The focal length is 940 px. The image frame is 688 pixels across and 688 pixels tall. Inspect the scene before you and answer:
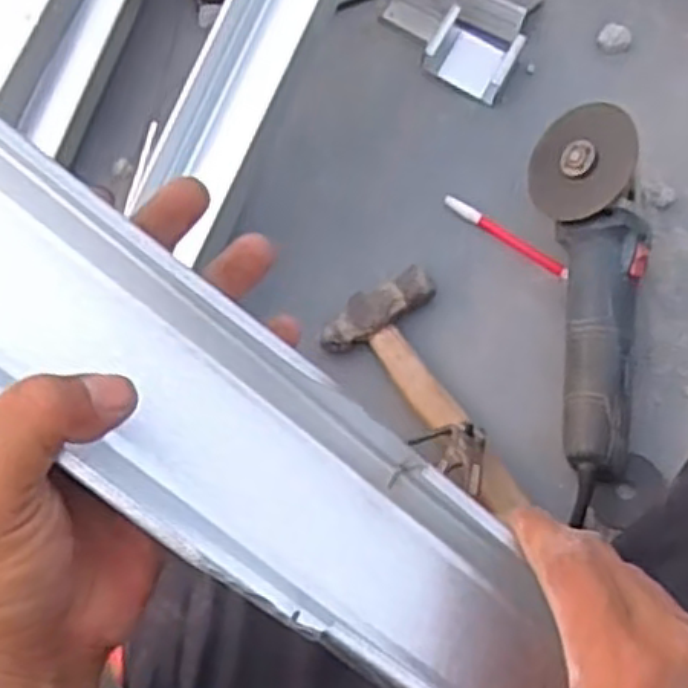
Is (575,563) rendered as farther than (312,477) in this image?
No

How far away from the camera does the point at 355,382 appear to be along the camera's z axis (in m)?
0.81

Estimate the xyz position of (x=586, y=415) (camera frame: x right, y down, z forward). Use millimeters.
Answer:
(194, 57, 739)

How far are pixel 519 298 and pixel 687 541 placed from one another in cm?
38.0

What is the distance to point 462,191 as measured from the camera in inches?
34.51

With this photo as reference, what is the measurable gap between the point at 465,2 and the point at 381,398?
39.7 centimetres

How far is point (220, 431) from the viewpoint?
0.35 meters

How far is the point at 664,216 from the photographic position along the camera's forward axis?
2.801ft

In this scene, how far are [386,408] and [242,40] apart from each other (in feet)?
1.07

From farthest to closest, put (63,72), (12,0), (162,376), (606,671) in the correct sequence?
(63,72), (12,0), (162,376), (606,671)

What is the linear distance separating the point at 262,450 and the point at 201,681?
210 mm

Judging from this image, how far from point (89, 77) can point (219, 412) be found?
629 mm

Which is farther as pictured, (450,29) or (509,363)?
(450,29)

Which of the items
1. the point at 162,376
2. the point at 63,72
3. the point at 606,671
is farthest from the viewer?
the point at 63,72

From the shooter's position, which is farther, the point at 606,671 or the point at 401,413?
the point at 401,413

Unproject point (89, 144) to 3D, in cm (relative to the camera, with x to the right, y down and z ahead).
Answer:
(-22.8, -17.6, 88.4)

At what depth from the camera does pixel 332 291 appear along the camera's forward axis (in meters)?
0.85

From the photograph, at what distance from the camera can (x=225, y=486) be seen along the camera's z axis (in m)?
0.35

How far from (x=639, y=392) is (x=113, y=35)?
1.896 feet

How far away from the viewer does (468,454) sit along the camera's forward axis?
716 mm

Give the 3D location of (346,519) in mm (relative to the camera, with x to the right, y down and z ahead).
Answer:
(1, 68, 357)

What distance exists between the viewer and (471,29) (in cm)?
90.8

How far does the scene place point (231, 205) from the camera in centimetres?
75.0
